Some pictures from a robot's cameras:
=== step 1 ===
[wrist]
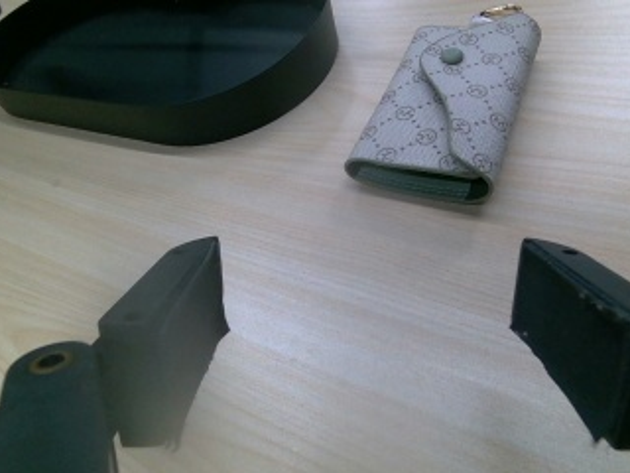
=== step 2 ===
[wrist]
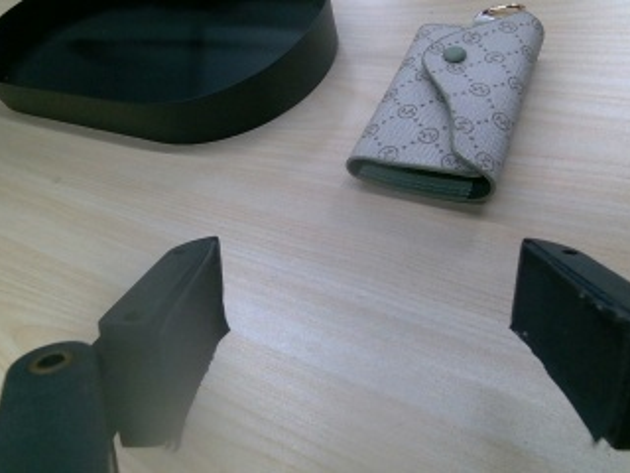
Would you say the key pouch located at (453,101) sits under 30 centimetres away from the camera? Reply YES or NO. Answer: YES
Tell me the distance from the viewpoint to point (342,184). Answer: The camera sees point (342,184) at a depth of 20.2 centimetres.
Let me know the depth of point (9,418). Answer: Point (9,418) appears at a camera distance of 5.3 centimetres.
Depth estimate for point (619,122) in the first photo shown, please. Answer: The camera is separated from point (619,122) in the first photo shown by 18.4 centimetres.
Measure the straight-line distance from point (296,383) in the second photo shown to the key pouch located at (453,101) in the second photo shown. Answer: Between point (296,383) in the second photo shown and the key pouch located at (453,101) in the second photo shown, the distance is 12.8 centimetres.
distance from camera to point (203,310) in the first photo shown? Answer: The camera's distance to point (203,310) in the first photo shown comes out to 8.8 centimetres.
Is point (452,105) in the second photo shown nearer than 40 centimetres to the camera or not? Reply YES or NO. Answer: YES
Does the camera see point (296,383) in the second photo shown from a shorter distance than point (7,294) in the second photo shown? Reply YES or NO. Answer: YES
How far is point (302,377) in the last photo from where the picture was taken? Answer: As far as I can tell, point (302,377) in the last photo is 15.4 centimetres from the camera.
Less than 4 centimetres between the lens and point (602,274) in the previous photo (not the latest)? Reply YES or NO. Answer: NO
